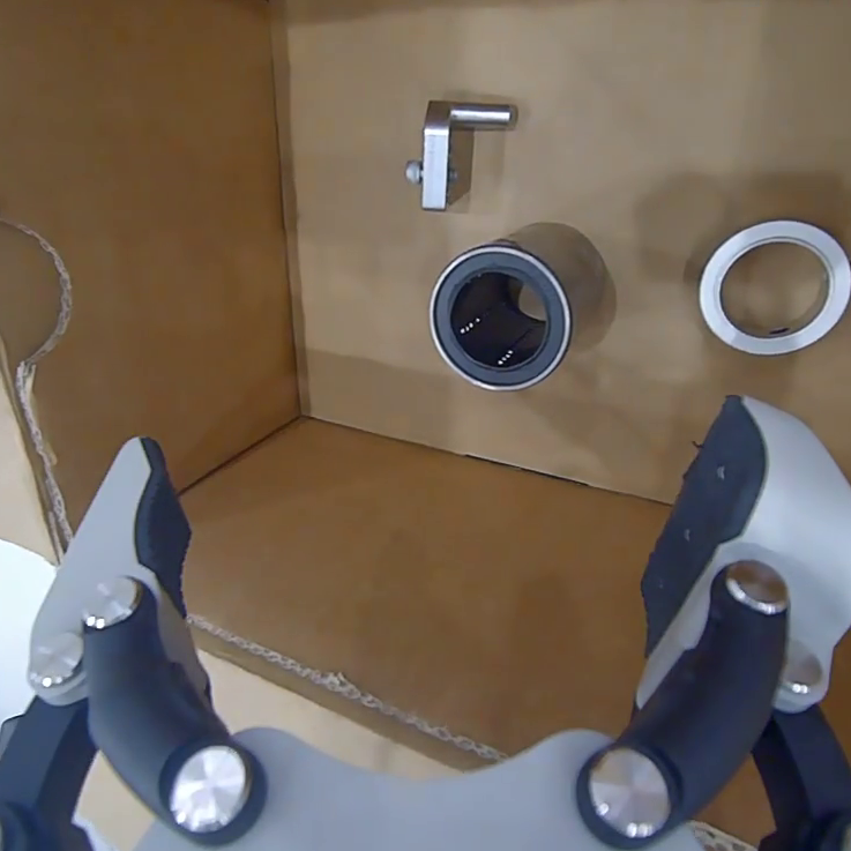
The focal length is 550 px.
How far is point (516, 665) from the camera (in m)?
0.180
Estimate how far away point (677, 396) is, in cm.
23.9
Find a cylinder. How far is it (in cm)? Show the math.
Position in the image: (553, 273)
Endpoints: (493, 241), (549, 374)
Apparent span = sqrt((549 - 493)**2 + (374 - 241)**2) = 144 px
Physical span ~ 4.8 cm
Distance = focal length * physical span / apparent span = 550 * 4.8 / 144 = 18.3 cm
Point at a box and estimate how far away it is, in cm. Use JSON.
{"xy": [184, 52], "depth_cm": 21.2}
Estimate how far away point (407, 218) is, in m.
0.261
